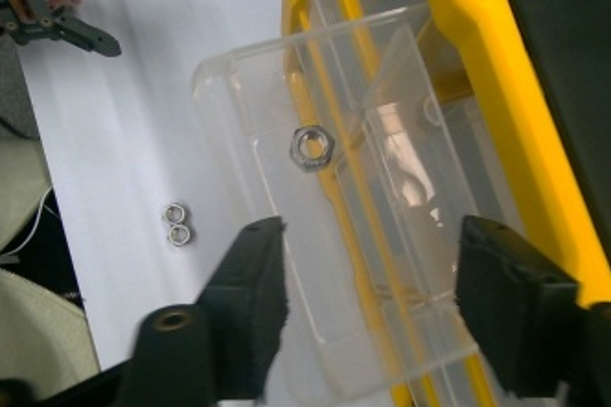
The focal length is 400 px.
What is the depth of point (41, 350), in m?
0.384
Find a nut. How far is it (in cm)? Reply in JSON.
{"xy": [311, 146], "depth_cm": 19.8}
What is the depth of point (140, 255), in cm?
39.2
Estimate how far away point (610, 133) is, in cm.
12.5
